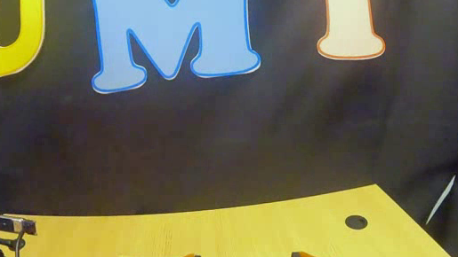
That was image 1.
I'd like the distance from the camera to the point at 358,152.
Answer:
70.2 cm
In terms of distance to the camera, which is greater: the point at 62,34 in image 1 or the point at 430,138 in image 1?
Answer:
The point at 430,138 in image 1
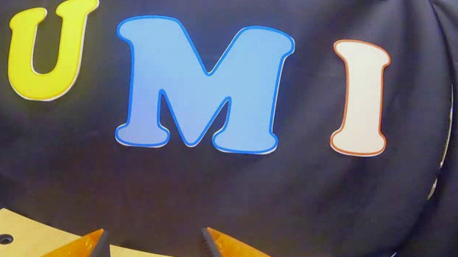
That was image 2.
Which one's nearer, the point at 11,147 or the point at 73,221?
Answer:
The point at 11,147
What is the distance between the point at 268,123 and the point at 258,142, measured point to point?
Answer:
5.0 cm
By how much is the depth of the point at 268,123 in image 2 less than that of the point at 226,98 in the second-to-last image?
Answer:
13.3 cm
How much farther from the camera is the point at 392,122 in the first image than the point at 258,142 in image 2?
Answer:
17.3 cm
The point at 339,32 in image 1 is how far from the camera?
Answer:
58.9 cm
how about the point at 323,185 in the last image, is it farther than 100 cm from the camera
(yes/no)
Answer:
No
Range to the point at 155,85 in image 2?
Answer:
45.6 cm
